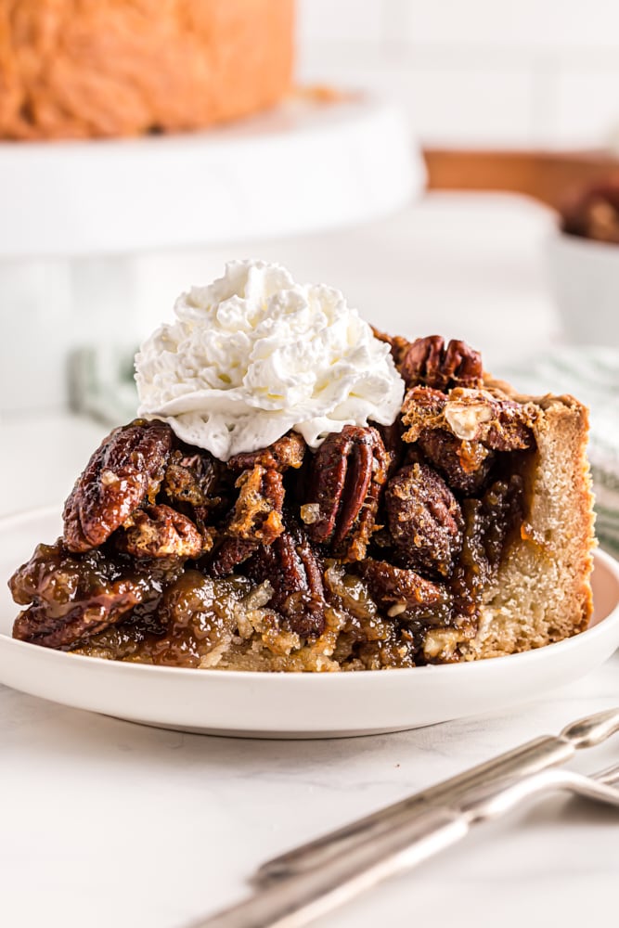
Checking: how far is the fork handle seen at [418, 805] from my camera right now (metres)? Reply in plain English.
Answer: I'd say 0.325 meters.
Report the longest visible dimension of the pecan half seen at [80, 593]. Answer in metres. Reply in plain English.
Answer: It's 0.031 meters long.
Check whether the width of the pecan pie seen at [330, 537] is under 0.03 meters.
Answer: No.
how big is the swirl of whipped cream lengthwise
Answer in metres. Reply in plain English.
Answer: around 0.051 meters
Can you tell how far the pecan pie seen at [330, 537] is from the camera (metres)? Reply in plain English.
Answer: Approximately 0.379 meters.
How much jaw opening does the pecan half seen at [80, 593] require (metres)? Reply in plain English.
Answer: Approximately 0.019 meters.
